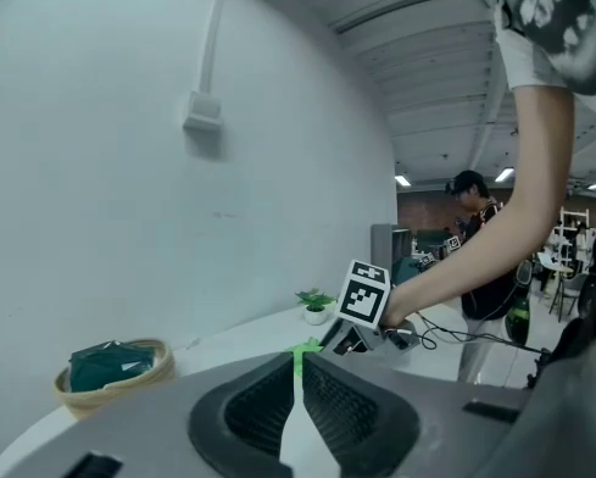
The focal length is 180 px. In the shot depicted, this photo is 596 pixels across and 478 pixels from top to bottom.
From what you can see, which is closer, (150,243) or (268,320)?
(150,243)

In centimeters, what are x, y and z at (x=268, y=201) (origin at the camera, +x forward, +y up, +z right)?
(58.5, 12.1, -9.3)

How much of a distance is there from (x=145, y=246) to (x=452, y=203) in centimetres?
609.0

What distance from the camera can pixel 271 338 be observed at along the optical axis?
1.385 ft

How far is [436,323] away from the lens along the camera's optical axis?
41.3cm

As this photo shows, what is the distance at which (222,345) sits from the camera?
385 mm

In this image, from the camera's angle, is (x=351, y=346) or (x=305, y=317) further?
(x=305, y=317)

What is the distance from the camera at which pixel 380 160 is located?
1.487 m

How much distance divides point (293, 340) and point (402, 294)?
11.35 inches

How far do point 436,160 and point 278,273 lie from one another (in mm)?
4778

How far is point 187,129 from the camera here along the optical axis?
390 mm

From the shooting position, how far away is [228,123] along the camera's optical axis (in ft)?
1.557

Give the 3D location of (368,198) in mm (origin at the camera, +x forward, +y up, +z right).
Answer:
(1224, 288, 487)

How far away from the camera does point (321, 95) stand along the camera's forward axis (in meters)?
0.827

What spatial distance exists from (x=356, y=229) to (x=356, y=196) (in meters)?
0.198

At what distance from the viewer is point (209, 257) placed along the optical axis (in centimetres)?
43.7

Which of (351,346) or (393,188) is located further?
(393,188)

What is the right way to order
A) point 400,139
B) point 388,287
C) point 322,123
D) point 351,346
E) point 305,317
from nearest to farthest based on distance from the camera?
point 388,287 → point 351,346 → point 305,317 → point 322,123 → point 400,139

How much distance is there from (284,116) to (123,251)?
2.204 feet

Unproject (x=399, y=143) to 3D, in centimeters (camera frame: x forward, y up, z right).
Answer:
(304.5, 182.5, 187.7)

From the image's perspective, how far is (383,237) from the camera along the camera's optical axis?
1.202 meters

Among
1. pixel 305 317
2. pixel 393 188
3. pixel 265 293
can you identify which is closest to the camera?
pixel 305 317

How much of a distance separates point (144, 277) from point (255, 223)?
32.8 centimetres
